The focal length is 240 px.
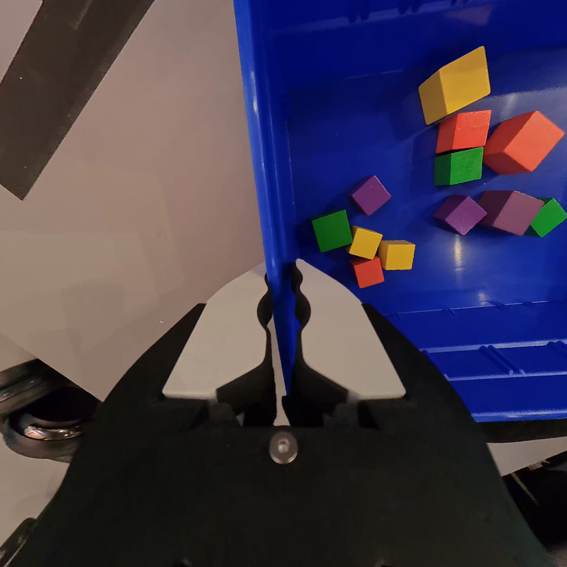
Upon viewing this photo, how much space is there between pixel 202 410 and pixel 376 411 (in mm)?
44

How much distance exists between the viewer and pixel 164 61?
16.2cm

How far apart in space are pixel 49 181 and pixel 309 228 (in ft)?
0.700

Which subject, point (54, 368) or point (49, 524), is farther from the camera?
point (54, 368)

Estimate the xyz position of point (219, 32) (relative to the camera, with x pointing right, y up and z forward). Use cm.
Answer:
(-4.2, 16.4, 15.6)

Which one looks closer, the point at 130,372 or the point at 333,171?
the point at 130,372

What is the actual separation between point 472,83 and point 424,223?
85 mm

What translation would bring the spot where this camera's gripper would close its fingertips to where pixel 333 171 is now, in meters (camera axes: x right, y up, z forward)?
(0.037, 0.074, 0.035)

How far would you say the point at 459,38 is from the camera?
0.134 m

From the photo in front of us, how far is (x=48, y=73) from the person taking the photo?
16.6 centimetres

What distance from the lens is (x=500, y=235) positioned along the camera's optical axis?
0.190m

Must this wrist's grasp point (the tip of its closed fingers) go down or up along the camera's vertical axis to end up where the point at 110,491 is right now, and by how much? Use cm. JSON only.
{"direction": "down", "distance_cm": 4.8}

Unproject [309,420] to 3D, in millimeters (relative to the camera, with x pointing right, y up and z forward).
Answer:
(18, -93, 161)

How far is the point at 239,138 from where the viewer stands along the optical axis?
178 mm

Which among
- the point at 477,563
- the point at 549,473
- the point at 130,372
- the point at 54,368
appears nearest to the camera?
the point at 477,563

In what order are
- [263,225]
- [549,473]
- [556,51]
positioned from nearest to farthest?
[263,225] → [556,51] → [549,473]

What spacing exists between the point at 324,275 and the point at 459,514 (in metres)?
0.083

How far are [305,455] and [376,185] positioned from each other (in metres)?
0.166

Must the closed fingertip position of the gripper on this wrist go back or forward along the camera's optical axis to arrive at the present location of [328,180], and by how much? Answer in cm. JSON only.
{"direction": "forward", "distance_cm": 3.7}

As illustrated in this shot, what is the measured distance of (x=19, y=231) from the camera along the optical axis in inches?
8.18

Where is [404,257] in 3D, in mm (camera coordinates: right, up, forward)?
(91, 19, 179)

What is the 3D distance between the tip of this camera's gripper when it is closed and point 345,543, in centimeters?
11.8

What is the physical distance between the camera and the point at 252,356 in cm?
7.2

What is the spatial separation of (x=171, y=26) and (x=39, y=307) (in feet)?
0.876

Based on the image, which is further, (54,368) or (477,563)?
(54,368)

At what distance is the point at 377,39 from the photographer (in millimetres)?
129

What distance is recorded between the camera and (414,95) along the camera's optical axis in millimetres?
161
